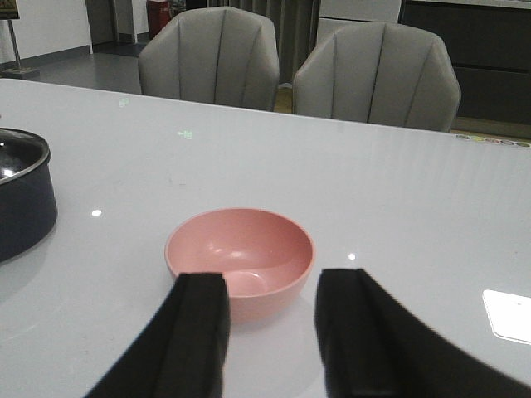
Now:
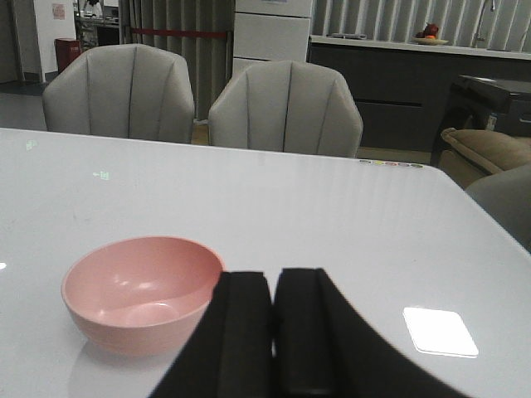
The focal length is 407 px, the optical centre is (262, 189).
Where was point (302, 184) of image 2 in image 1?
[391, 159]
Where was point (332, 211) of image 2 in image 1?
[423, 190]
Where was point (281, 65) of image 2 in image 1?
[373, 28]
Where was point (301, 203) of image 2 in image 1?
[390, 180]
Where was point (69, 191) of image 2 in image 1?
[164, 155]
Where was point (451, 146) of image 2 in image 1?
out of view
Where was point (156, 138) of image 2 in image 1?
[240, 103]
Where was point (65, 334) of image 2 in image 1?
[164, 292]
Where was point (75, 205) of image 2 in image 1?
[170, 169]
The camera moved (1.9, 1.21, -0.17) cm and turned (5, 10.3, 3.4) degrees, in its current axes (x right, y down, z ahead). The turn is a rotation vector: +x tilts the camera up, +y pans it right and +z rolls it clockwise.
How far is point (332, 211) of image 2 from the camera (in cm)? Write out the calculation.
Same point in image 1: (423, 190)
Lens distortion: small
Without the rotation = (423, 190) rotated by (-5, -10.3, -3.4) degrees = (344, 218)
Shift in x = 344 - 332 = 12 px
Pixels from centre = 344 - 262 = 82 px
Depth = (focal length * move right - pixels from centre * move ahead) / shift = (407 * 1.9 - 82 * (-0.17)) / 12 = (773.3 - (-13.94)) / 12 = 787.24 / 12 = 65.6 cm
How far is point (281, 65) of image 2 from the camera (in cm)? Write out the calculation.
Same point in image 1: (373, 28)
Lens distortion: small
Without the rotation = (373, 28) rotated by (-5, -10.3, -3.4) degrees = (287, 68)
Shift in x = 287 - 281 = 6 px, too small to triangulate
Estimated depth ≈ 136.0 cm
